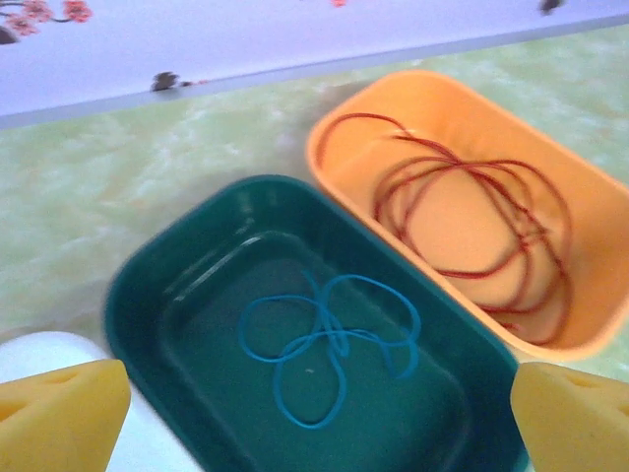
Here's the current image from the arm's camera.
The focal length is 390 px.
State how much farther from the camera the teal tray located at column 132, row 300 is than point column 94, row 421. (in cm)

about 16.7 centimetres

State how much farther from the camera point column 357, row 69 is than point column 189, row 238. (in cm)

about 16.9 centimetres

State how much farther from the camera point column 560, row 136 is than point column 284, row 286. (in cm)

about 9.1 centimetres

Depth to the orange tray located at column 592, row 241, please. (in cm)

about 31.0 centimetres

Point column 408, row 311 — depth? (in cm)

about 27.1 centimetres

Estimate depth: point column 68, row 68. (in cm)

about 38.9 centimetres

